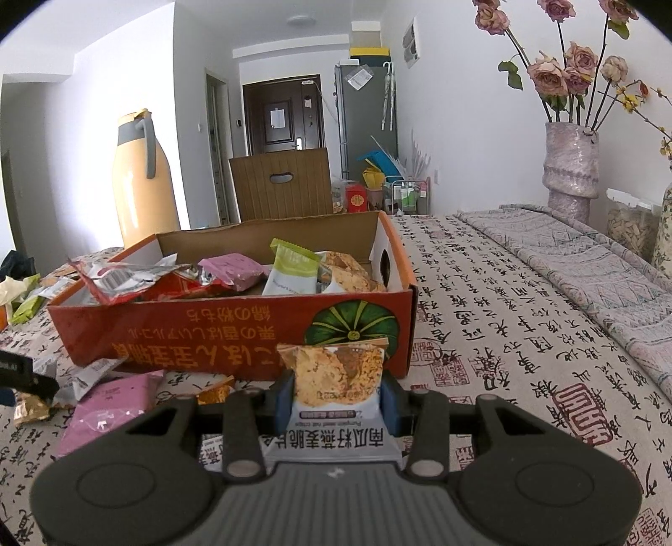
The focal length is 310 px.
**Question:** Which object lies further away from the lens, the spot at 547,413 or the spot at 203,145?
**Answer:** It would be the spot at 203,145.

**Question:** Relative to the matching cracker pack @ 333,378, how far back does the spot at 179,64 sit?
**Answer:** Depth difference is 1849 millimeters.

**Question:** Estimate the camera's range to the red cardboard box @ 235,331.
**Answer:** Looks like 195 millimeters.

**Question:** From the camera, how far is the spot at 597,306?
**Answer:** It's 245 millimeters away.

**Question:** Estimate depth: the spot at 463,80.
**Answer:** It's 1090 millimeters away.

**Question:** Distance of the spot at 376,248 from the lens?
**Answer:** Approximately 366 millimeters.

